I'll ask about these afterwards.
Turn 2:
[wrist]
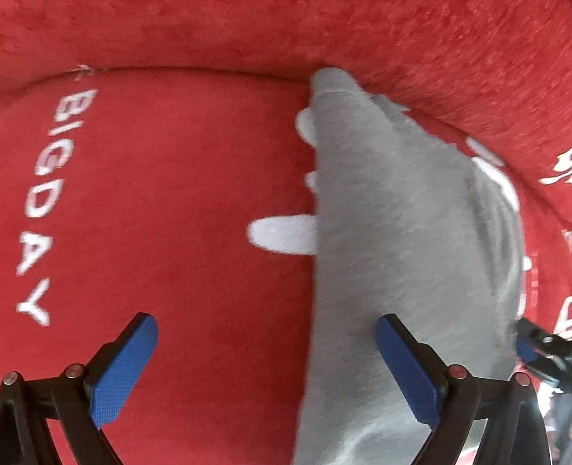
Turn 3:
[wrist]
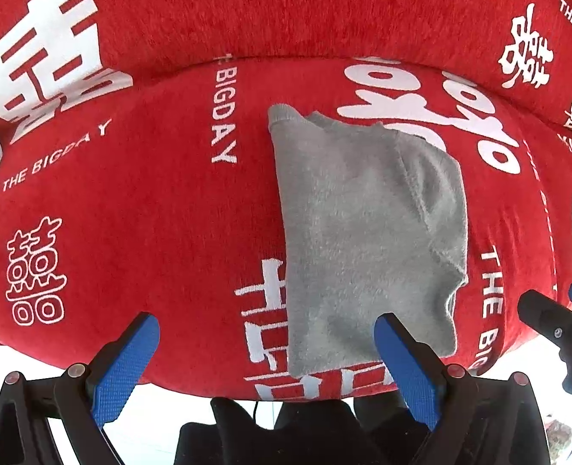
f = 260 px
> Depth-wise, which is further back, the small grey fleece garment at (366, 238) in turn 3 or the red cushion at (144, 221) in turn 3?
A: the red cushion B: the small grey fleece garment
A
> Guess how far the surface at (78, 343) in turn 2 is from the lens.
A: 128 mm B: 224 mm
A
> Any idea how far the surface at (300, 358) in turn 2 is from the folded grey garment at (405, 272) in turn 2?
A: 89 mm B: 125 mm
A
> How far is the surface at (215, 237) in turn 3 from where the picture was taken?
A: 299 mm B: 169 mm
A
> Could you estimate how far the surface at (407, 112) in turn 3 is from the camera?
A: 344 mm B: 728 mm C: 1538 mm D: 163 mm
A
